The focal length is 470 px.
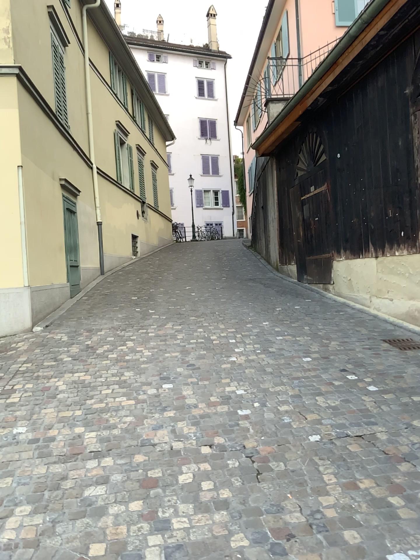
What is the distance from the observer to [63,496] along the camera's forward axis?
2.54 m

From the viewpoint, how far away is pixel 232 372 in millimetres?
4570

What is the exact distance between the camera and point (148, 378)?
4434 mm

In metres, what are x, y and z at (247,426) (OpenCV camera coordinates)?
(0.26, 1.06, 3.35)

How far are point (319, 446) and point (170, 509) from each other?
1.11 meters

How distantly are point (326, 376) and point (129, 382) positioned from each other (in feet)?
5.98

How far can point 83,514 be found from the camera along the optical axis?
238cm

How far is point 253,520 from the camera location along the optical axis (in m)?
2.29

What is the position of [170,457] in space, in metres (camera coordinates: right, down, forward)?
(-0.25, 1.12, 2.93)

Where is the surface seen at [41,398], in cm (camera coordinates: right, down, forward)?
(-144, 102, 397)

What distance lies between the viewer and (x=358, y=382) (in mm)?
4105

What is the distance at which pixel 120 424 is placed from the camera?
343 cm

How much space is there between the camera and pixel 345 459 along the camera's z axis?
2.84 metres

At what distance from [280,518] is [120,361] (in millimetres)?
2993

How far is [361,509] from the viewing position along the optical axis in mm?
2352
